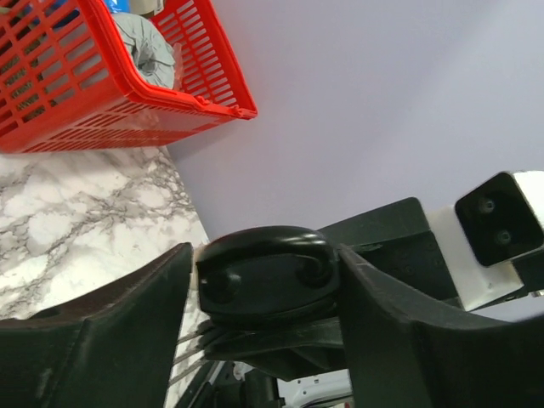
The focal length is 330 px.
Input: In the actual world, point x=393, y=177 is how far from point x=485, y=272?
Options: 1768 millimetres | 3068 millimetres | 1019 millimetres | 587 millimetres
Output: 587 millimetres
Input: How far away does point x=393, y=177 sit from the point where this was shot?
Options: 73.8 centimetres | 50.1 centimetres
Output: 73.8 centimetres
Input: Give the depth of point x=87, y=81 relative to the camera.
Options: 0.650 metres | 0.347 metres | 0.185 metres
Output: 0.347 metres
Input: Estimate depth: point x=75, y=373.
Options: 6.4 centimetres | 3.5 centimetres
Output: 6.4 centimetres
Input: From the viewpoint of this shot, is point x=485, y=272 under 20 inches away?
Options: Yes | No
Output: Yes
